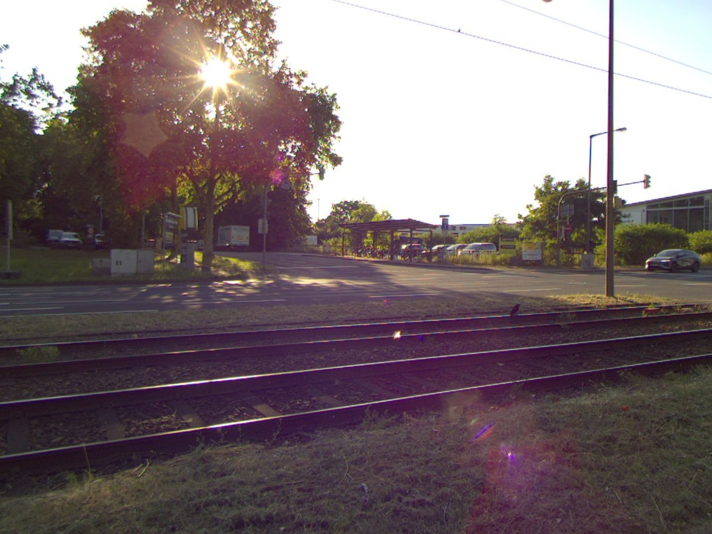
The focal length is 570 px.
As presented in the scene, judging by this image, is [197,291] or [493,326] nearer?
[493,326]

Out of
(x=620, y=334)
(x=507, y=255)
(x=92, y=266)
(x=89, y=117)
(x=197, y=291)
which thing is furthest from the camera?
(x=507, y=255)

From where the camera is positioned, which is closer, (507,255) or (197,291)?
(197,291)

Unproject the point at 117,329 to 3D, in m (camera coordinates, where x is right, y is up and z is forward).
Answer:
(-3.94, -0.98, 9.35)

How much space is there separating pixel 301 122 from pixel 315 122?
3263mm

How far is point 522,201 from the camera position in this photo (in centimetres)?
4938

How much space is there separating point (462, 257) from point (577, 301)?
30.2 meters

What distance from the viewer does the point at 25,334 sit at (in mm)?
8675

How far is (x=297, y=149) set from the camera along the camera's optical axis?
39831mm

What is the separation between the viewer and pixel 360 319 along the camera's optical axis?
459 inches

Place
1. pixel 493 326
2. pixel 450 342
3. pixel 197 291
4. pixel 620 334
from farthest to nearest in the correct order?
pixel 197 291 → pixel 493 326 → pixel 620 334 → pixel 450 342

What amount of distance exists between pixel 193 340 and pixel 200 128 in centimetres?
3281

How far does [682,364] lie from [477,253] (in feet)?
124

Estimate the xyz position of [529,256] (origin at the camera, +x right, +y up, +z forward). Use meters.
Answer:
(13.72, 0.85, 45.30)

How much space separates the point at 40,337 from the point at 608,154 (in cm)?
1599

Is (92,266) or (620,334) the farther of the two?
(92,266)

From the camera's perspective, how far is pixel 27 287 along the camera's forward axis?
19531 millimetres

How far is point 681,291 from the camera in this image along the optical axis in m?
19.6

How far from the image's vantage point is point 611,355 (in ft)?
27.7

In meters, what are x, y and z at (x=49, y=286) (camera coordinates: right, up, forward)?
(-10.78, -0.68, 19.89)

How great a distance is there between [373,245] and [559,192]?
1978cm

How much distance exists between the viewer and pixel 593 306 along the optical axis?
14.4 metres

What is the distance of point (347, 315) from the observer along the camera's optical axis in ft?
38.2
